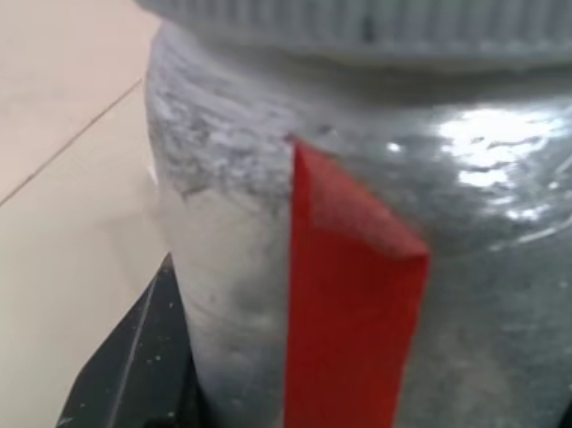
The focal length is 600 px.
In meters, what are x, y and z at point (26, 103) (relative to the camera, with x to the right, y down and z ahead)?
(-0.148, -0.063, 0.340)

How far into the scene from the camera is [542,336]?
54 mm

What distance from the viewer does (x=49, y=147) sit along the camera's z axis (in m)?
0.305

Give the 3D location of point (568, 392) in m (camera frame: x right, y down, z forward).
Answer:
(0.029, 0.018, 0.060)

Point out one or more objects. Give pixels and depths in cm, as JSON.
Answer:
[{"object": "jar", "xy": [392, 292], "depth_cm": 5.3}]

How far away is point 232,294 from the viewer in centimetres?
5.5

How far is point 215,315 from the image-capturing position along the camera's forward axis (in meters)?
0.056

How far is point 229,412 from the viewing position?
0.199 feet

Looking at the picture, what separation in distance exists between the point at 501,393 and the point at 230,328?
0.026m

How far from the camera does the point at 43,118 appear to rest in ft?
1.073

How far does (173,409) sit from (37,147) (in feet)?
0.910

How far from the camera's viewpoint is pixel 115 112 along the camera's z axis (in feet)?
1.100

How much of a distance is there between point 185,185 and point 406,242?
2.1cm

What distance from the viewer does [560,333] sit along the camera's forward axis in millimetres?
54
